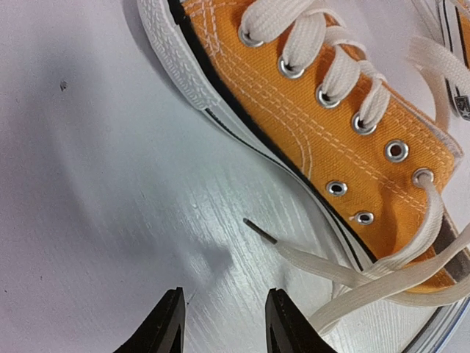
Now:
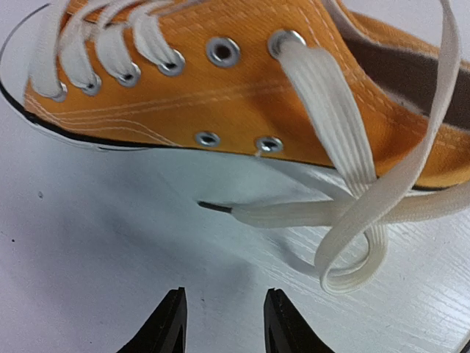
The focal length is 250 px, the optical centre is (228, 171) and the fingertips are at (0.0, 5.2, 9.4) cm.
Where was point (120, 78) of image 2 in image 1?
[320, 92]
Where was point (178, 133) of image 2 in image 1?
[325, 171]
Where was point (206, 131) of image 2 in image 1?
[344, 183]
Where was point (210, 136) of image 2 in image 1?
[342, 188]
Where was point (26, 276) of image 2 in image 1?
out of view
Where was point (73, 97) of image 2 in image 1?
[263, 56]
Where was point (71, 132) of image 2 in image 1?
[218, 74]
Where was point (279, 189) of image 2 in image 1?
[304, 240]
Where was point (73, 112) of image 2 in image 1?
[248, 67]
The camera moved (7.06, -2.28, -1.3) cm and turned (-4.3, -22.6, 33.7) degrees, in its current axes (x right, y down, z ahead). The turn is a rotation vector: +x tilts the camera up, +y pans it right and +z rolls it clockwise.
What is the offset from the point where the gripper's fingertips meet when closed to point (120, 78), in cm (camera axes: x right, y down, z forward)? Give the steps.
Match in image 1: (320, 92)
Lens distortion: noticeable, but triangulation still works here
With the camera's turn undone = (320, 92) rotated by (4.3, 22.6, -33.7) degrees = (368, -29)
Disparity in x = 368 - 120 = 248 px
Pixels from centre = 368 - 228 = 140 px
Depth = (focal length · move right - pixels from centre · move ahead) / disparity = (250 · 7.06 - 140 · (-1.3)) / 248 = (1765 - (-182)) / 248 = 1947 / 248 = 7.9 cm
Right of the camera ≈ -3.8 cm
Down from the camera ≈ -3.3 cm
From the fingertips = (right, down, depth) - fingertips = (-3.8, -3.3, 7.9) - (0.0, 5.2, 9.4) = (-3.8, -8.5, -1.5) cm
Would closing now pinch that exact spot? no
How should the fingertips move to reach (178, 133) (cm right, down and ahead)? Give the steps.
Match in image 1: (325, 171)
Lens distortion: small
With the camera's turn undone = (325, 171) rotated by (4.3, 22.6, -33.7) degrees = (433, 47)
Disparity in x = 433 - 178 = 255 px
Pixels from centre = 433 - 228 = 205 px
Depth = (focal length · move right - pixels from centre · move ahead) / disparity = (250 · 7.06 - 205 · (-1.3)) / 255 = (1765 - (-266.5)) / 255 = 2031.5 / 255 = 8.0 cm
Right of the camera = (x - centre x) · depth / focal length = (178 - 228) · 8.0 / 250 = -1.6 cm
Down from the camera = (y - centre y) · depth / focal length = (133 - 171) · 8.0 / 250 = -1.2 cm
From the fingertips = (right, down, depth) - fingertips = (-1.6, -1.2, 8.0) - (0.0, 5.2, 9.4) = (-1.6, -6.4, -1.4) cm
Would closing now pinch that exact spot? no
